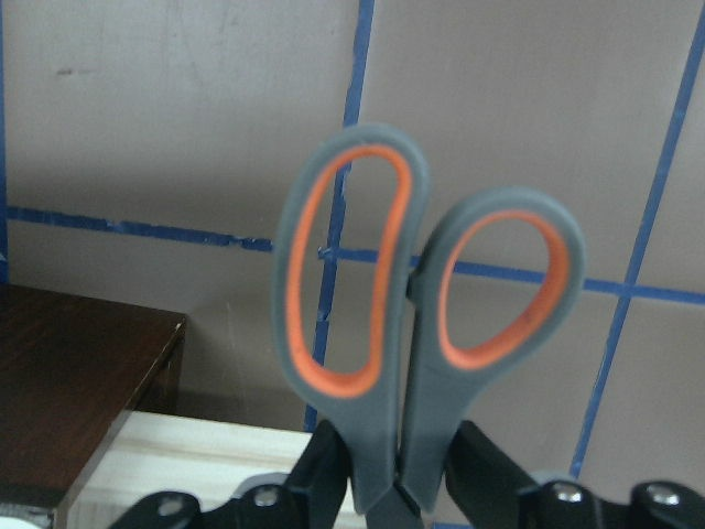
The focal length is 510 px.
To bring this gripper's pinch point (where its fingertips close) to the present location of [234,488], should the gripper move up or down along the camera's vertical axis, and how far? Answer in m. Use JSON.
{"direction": "down", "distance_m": 0.052}

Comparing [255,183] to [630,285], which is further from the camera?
[630,285]

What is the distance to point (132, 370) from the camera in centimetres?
29.6

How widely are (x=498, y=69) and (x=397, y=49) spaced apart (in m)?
0.073

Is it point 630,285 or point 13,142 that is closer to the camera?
point 13,142

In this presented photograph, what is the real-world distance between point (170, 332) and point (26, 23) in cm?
22.3

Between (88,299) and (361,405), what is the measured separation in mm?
314

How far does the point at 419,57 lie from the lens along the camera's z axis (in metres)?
0.354

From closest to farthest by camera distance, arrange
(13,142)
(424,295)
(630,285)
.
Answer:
(424,295)
(13,142)
(630,285)

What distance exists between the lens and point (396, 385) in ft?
0.457

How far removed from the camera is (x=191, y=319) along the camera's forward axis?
15.46 inches

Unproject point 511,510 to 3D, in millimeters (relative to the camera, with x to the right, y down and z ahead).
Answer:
(33, 51, 107)

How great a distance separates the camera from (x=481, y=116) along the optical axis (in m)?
0.367

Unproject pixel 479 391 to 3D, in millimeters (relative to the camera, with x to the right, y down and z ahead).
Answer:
(34, 34, 139)

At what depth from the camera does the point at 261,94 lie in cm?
35.3

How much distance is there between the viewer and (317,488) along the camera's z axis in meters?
0.118

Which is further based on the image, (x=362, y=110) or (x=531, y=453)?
(x=531, y=453)

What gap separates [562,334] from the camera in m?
0.416

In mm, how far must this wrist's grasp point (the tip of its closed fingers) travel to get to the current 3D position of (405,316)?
129

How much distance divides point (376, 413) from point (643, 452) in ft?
1.377

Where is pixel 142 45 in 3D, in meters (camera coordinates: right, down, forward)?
(-0.142, -0.147, 0.341)

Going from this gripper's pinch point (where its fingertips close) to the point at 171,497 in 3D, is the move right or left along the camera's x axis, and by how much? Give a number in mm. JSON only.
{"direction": "left", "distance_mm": 51}

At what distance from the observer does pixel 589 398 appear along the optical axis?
433 mm

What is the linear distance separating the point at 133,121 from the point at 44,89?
0.061 meters

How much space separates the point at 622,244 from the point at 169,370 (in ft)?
1.156

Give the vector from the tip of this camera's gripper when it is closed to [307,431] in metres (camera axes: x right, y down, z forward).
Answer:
(-0.052, 0.080, 0.264)

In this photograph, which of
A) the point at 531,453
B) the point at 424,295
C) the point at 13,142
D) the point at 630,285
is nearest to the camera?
the point at 424,295
